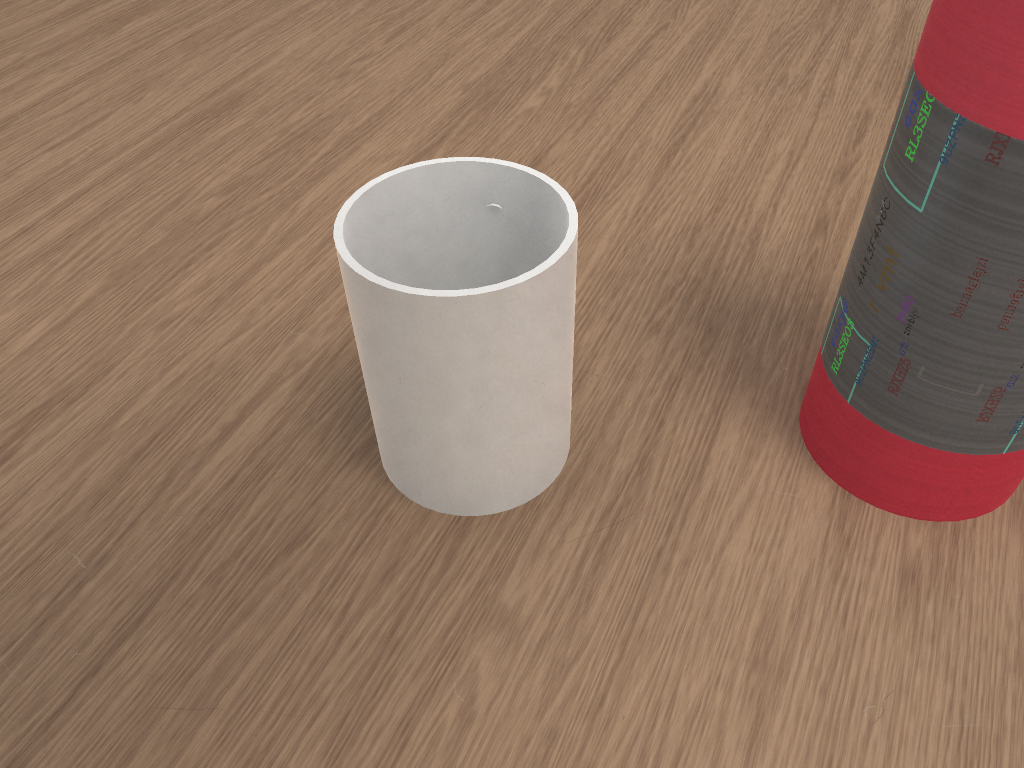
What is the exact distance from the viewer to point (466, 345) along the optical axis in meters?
0.260

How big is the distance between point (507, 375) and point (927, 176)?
0.141 m

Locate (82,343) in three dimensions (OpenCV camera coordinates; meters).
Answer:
(-0.210, -0.020, 0.403)

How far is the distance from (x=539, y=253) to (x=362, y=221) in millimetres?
68

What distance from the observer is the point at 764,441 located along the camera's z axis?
13.68 inches

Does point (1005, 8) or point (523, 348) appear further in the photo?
point (523, 348)

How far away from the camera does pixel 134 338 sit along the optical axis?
0.405 m

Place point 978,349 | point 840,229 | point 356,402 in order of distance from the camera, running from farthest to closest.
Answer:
point 840,229 → point 356,402 → point 978,349

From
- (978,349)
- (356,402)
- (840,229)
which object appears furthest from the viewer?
(840,229)

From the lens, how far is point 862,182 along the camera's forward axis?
0.487 m

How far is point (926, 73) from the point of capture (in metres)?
0.236

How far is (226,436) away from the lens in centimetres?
35.7

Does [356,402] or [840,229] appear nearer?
[356,402]

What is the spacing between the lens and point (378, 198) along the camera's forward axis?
0.971ft

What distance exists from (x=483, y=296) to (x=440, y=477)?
89 mm

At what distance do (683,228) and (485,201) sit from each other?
0.182m

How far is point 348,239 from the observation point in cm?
28.2

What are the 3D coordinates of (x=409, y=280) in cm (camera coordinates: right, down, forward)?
(-4.1, -4.1, 32.9)

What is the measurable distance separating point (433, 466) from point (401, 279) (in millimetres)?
76

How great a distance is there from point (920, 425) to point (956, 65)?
122 millimetres

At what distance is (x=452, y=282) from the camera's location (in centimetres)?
34.0

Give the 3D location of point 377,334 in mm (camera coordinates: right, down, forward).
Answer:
(-44, -16, 269)

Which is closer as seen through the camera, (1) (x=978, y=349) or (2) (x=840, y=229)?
(1) (x=978, y=349)
